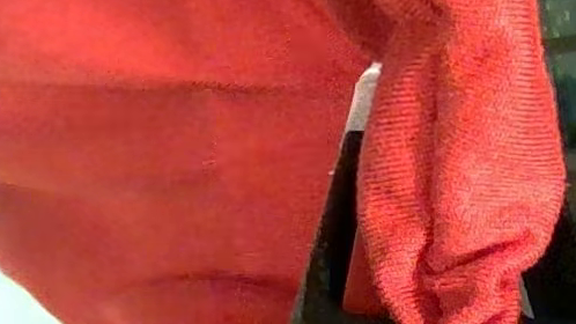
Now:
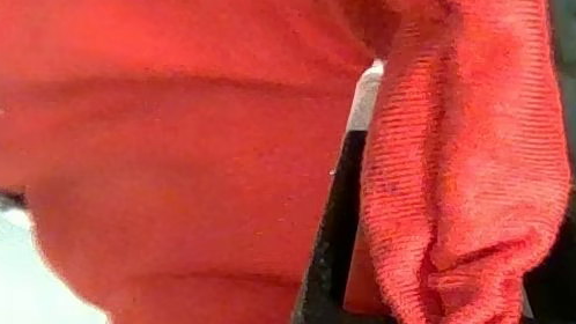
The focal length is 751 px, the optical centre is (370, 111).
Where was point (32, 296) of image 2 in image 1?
[0, 297]
